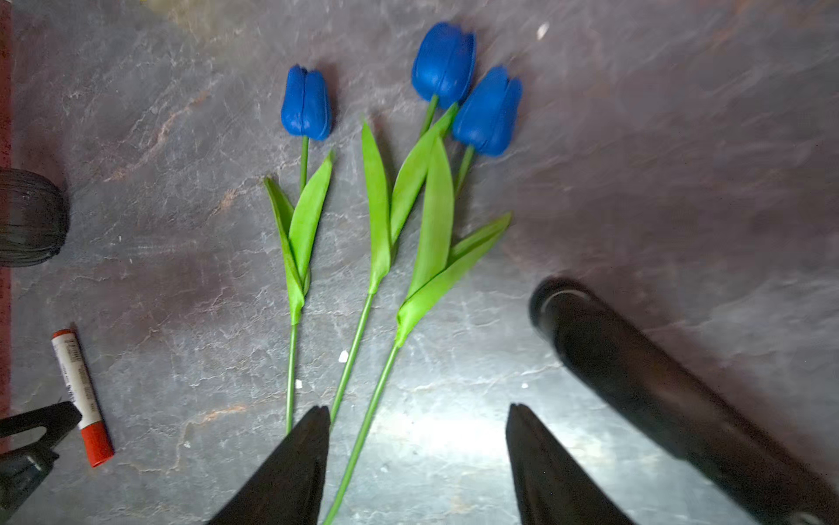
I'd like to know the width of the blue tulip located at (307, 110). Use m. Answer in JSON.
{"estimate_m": 0.031}
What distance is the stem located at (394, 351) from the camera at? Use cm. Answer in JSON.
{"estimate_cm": 19.9}
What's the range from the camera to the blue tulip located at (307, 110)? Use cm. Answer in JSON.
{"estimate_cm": 20.1}
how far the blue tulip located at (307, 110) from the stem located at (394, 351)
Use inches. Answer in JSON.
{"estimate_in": 6.4}
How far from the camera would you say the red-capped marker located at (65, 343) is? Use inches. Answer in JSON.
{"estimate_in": 12.7}
